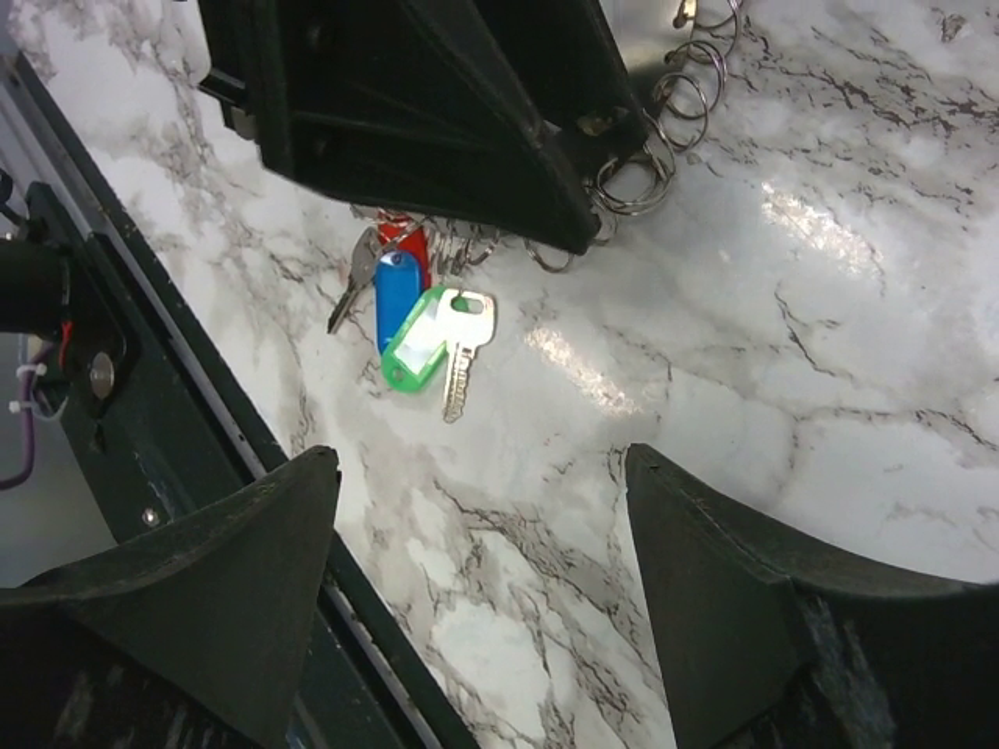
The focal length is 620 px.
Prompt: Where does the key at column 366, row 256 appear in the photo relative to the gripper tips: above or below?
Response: above

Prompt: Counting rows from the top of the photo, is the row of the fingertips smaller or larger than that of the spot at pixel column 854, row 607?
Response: smaller

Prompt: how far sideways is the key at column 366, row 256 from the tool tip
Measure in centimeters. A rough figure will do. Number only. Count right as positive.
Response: -5

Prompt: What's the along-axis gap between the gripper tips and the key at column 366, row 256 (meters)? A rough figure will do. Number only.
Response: 0.13

